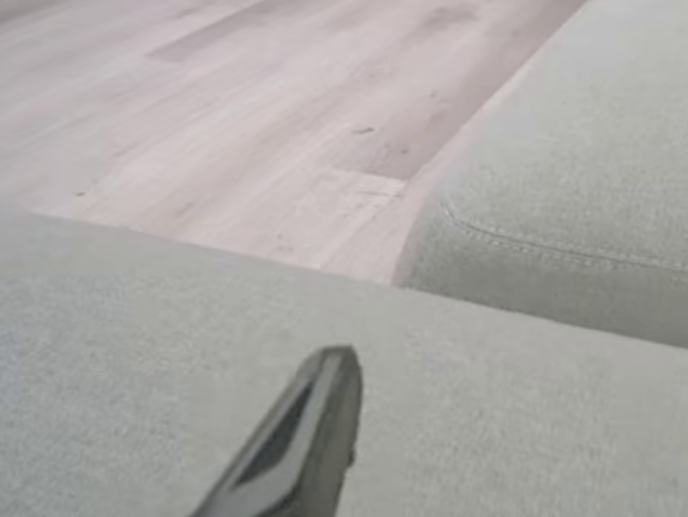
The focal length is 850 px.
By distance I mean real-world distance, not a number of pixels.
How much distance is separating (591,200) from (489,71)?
4.040 ft

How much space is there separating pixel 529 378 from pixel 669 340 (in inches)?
6.96

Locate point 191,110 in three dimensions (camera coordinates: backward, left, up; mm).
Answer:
(-1590, 260, 259)

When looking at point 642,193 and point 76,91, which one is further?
point 76,91

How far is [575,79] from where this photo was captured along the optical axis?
2.131 feet

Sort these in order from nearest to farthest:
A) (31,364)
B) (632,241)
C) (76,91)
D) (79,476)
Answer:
1. (79,476)
2. (31,364)
3. (632,241)
4. (76,91)

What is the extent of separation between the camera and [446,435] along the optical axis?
29.5 cm

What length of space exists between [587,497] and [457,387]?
75 mm

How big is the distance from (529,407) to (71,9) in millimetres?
2080

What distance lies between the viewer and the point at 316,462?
89 millimetres

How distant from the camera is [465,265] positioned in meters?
0.518

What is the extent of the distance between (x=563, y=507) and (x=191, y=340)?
174mm

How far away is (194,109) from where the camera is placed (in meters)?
1.589

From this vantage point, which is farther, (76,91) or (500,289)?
(76,91)

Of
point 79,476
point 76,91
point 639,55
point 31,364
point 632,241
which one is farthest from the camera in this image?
point 76,91

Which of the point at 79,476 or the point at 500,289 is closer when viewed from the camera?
the point at 79,476

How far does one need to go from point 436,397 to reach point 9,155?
130.9 centimetres

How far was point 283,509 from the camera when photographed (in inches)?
3.24

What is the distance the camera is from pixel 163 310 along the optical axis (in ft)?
1.275

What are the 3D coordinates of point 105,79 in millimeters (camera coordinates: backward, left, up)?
(-1748, 442, 337)

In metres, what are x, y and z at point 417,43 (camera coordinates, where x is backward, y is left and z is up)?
(-1.829, -0.160, 0.456)

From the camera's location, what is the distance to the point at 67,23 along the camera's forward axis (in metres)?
2.068

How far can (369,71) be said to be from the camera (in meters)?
1.714
